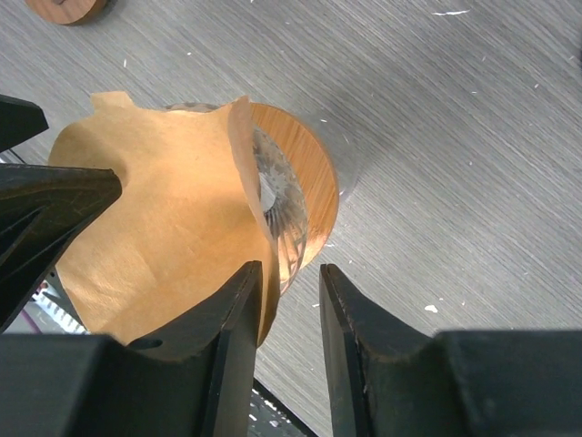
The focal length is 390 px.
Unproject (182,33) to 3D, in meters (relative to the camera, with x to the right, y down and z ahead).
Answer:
(-0.098, -0.166, 0.355)

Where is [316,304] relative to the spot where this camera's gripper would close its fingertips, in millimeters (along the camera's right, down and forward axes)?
(25, 64, 232)

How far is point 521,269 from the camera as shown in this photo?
12.63 inches

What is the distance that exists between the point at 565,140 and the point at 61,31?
0.461 metres

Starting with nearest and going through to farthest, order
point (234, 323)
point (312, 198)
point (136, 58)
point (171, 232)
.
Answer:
point (234, 323)
point (171, 232)
point (312, 198)
point (136, 58)

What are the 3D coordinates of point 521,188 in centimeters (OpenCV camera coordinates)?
(18.2, -2.4, 30.6)

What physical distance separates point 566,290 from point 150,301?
324 mm

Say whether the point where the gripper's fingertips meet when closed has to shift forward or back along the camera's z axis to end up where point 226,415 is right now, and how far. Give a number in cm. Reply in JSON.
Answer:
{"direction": "back", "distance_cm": 7.0}

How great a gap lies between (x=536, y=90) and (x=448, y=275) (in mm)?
159

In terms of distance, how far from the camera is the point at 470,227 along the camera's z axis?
0.324 m

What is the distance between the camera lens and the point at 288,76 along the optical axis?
337mm

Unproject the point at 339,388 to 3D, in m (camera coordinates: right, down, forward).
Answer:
(0.011, 0.038, 0.087)

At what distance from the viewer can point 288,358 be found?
0.405 metres

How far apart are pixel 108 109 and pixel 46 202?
39mm

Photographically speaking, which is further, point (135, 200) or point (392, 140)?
point (392, 140)

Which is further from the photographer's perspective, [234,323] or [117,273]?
[117,273]

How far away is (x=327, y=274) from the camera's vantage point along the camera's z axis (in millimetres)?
128

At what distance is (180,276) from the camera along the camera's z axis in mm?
154

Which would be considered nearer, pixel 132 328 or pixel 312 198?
pixel 132 328

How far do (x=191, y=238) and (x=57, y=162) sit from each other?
0.057 m

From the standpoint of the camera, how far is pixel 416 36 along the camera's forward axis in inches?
11.92

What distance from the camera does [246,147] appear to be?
12.9cm

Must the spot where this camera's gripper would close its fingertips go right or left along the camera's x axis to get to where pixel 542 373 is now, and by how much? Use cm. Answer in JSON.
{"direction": "right", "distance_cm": 2.2}

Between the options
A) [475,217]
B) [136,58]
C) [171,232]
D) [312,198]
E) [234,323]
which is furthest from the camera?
[136,58]

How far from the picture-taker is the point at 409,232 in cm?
34.0

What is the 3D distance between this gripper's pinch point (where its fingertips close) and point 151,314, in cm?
5.8

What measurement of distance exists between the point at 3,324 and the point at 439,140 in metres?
0.301
